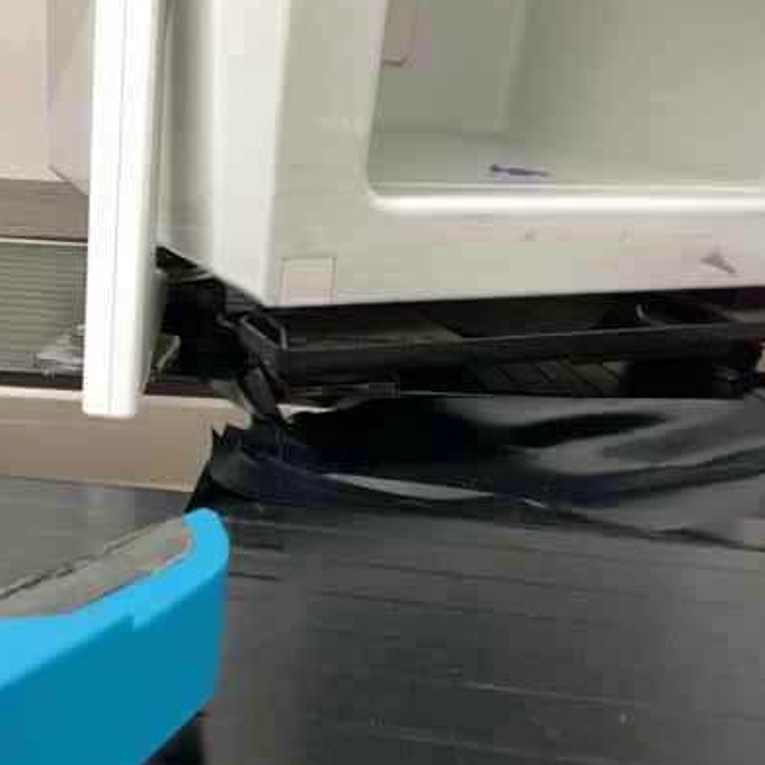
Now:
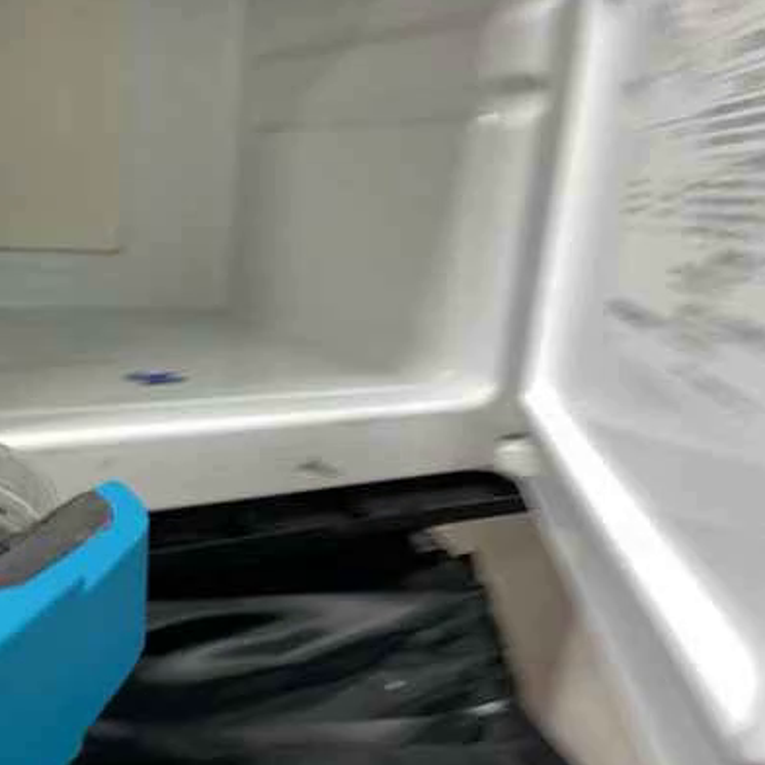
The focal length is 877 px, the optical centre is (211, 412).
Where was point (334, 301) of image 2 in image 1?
[671, 107]
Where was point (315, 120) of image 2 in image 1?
out of view
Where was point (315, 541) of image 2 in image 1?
[698, 343]
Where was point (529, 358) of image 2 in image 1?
out of view
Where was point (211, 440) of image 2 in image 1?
[630, 218]
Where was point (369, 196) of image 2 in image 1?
out of view
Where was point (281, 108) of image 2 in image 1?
out of view
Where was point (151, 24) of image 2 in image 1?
out of view
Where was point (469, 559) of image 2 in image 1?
out of view
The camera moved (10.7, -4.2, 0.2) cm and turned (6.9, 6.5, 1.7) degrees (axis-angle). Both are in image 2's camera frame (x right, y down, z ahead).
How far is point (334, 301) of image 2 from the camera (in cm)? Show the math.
Same point in image 1: (671, 107)
Lens distortion: small
With the camera's turn undone = (671, 107) rotated by (-6.9, -6.5, -1.7) degrees = (531, 222)
Disparity in x = 531 - 334 = 197 px
Pixels from centre = 531 - 211 = 320 px
Depth = (focal length * move right - pixels from centre * move ahead) / disparity = (877 * 10.7 - 320 * 0.2) / 197 = (9383.9 - 64) / 197 = 9319.9 / 197 = 47.3 cm
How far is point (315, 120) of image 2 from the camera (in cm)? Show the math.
Same point in image 1: out of view, so can't triangulate
Depth ≈ 49.3 cm
